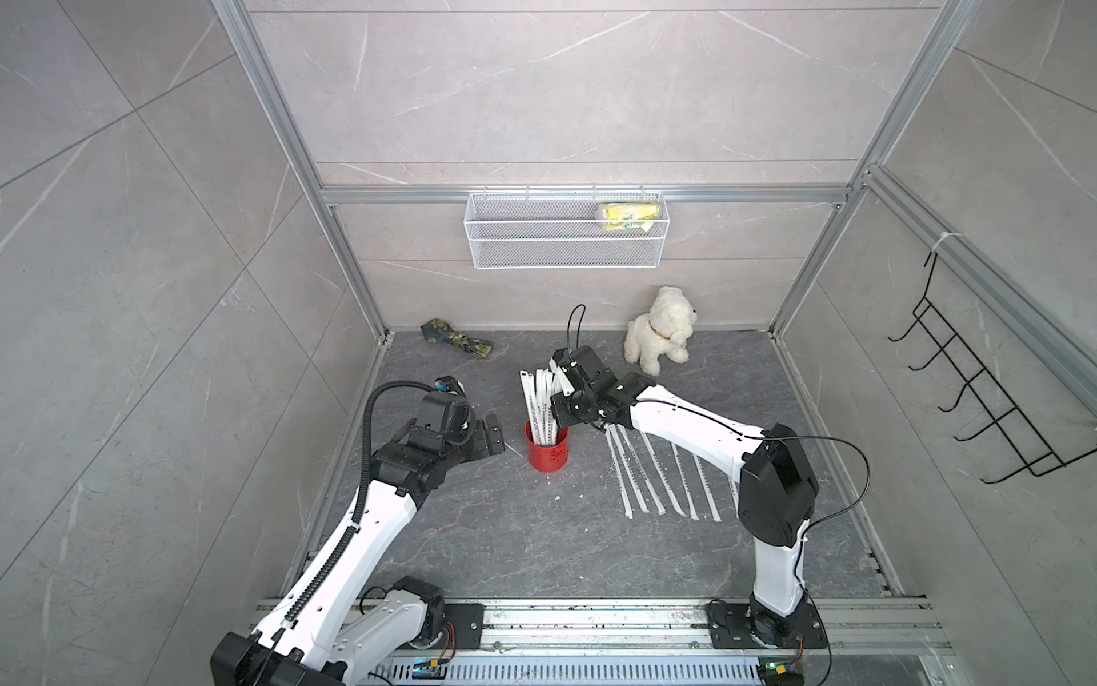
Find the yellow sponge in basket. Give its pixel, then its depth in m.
(618, 218), 0.867 m
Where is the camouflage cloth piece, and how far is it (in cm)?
(438, 330), 117.9 cm
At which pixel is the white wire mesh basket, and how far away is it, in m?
(595, 225), 0.918 m
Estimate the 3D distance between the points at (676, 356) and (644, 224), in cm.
39.2
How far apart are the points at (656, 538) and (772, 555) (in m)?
0.317
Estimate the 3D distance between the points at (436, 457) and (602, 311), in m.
0.781
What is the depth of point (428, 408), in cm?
57.5
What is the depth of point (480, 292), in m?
1.181
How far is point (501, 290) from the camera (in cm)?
116.9
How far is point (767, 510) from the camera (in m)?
0.490
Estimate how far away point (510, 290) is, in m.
1.169
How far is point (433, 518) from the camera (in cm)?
88.3
